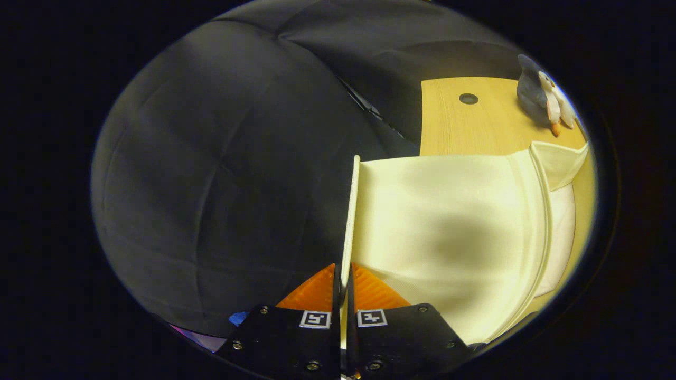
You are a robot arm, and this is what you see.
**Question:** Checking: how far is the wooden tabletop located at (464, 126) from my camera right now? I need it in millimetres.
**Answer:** About 310 millimetres.

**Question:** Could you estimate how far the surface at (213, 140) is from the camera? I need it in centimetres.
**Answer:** Roughly 35.6 centimetres from the viewpoint.

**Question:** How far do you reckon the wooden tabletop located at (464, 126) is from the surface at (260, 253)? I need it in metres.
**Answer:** About 0.722 metres apart.

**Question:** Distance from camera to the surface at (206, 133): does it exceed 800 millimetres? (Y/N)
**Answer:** N

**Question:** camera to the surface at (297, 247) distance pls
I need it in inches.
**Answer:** 23.5 inches, roughly.

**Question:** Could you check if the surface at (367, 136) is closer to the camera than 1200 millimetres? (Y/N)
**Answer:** Y

